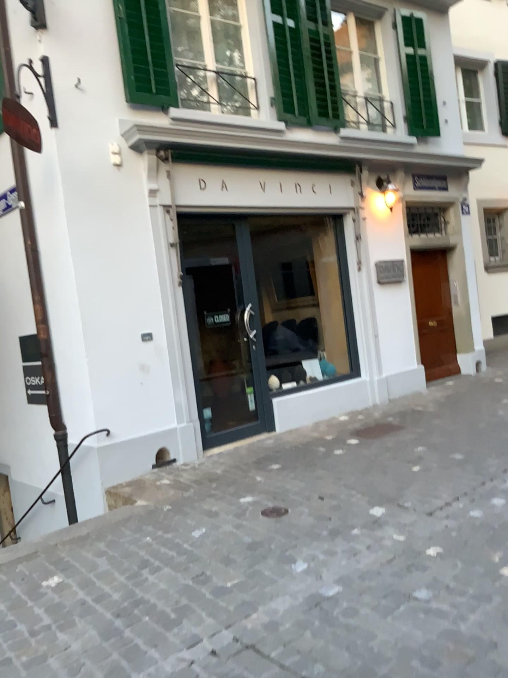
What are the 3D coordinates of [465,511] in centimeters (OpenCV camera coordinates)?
(130, 110, 346)

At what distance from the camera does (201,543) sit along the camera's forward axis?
346 centimetres

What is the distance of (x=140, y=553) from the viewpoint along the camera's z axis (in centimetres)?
339

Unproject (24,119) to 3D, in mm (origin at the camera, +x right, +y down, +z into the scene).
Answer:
(-1688, -1564, 4164)

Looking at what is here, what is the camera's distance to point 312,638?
2.38 meters

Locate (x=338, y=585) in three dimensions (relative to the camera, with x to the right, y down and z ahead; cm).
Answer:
(42, 125, 279)

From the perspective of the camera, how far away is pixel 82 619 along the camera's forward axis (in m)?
2.74

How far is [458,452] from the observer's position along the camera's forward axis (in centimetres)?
458

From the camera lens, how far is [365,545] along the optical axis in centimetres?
319

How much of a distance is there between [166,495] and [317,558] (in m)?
1.66

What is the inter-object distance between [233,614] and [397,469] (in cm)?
216

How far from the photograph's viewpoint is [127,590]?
297 centimetres

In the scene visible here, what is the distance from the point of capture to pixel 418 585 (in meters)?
2.67

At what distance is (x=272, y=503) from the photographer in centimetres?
400
